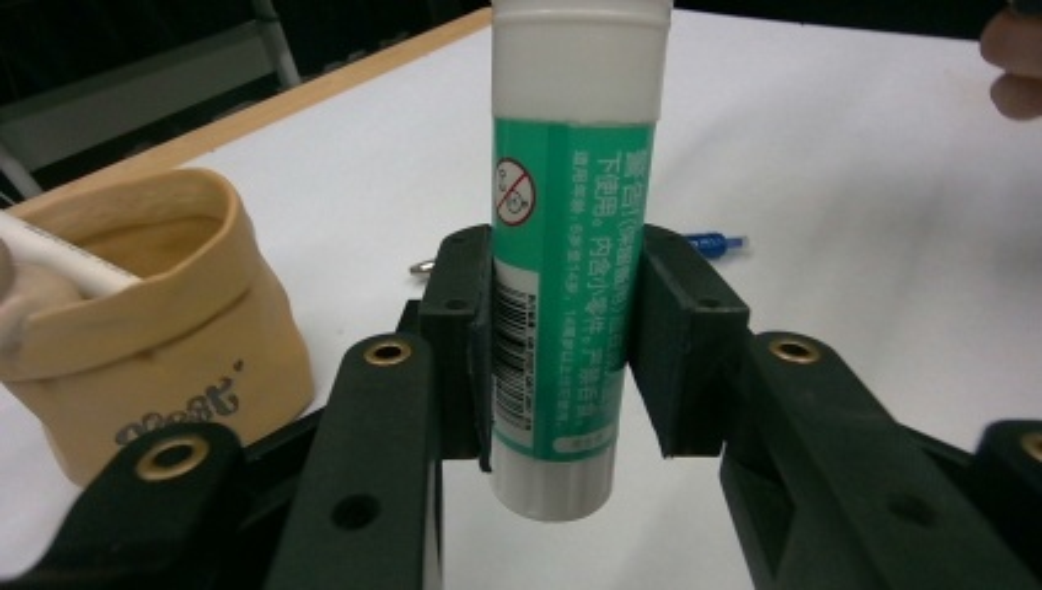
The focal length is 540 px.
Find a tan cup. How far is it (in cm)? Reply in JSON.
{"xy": [158, 355], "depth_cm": 14.3}
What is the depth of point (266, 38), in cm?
155.0
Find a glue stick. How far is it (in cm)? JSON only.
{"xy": [576, 47], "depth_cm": 7.1}
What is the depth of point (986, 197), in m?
0.253
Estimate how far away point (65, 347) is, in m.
0.131
